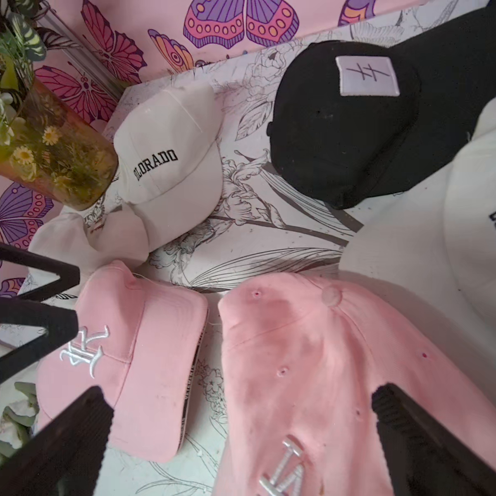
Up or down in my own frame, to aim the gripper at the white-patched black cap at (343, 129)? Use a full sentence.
In the gripper frame, pointing straight at the white-patched black cap at (343, 129) requires the gripper to move up.
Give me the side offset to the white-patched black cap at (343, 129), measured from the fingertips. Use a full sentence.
In the left-right direction, the white-patched black cap at (343, 129) is displaced from the claw by 3.3 in to the right.
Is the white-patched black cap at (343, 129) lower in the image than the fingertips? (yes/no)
No.
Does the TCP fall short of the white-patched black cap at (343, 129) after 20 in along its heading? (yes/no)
No.
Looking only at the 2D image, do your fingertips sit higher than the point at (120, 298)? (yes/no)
No.
